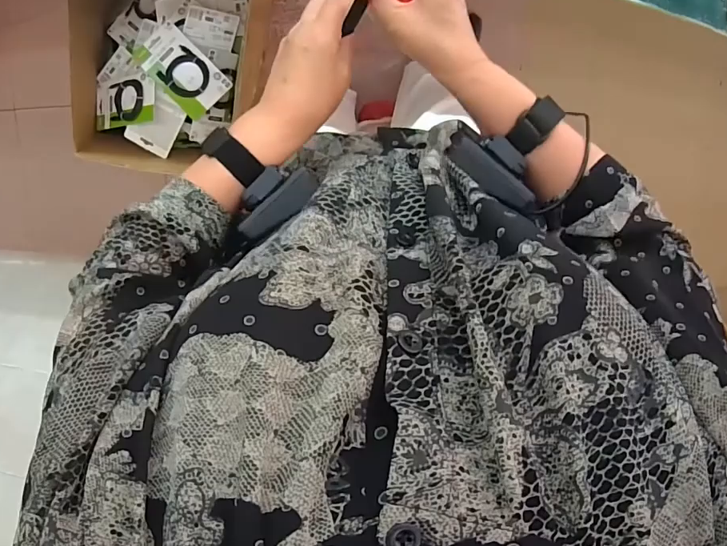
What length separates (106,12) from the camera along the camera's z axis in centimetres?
80.5

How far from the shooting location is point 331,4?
0.359 metres

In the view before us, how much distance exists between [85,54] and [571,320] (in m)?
0.934

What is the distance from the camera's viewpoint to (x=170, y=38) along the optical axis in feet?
2.542

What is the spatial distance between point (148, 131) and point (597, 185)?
0.811 meters

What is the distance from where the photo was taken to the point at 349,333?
21.5 cm

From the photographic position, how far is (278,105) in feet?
1.176

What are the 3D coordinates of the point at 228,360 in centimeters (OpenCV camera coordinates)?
(-5.9, 4.0, 21.3)

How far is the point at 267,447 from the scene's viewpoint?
18.5 centimetres

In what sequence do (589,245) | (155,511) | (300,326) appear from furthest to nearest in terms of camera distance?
(589,245) > (300,326) > (155,511)

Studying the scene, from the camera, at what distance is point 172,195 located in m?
0.349

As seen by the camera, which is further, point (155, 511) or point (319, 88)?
point (319, 88)

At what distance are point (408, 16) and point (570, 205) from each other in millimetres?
190

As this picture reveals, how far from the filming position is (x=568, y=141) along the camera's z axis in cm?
33.9

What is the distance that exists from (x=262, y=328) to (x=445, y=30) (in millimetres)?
261

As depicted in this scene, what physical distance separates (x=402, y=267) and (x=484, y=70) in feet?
0.606

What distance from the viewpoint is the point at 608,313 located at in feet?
0.709

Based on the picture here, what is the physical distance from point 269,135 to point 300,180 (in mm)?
41

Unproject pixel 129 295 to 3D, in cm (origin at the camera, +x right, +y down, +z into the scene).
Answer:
(-17.1, 2.0, 33.2)

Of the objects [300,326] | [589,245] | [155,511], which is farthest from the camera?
[589,245]

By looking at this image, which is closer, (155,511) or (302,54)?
(155,511)

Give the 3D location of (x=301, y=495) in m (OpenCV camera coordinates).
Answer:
(-0.021, 0.084, 0.169)

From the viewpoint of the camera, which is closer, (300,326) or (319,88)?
(300,326)
